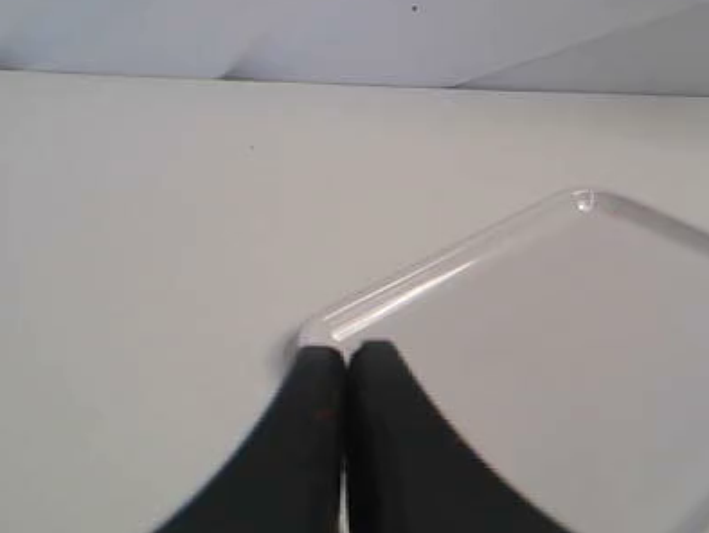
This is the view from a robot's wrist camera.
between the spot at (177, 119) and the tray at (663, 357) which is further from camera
the spot at (177, 119)
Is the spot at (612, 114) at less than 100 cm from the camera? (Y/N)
Y
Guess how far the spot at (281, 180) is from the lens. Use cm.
58.0 cm
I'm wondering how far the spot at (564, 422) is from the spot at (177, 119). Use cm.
38.5 cm
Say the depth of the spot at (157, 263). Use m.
0.495 m
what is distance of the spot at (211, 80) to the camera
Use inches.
28.3 in
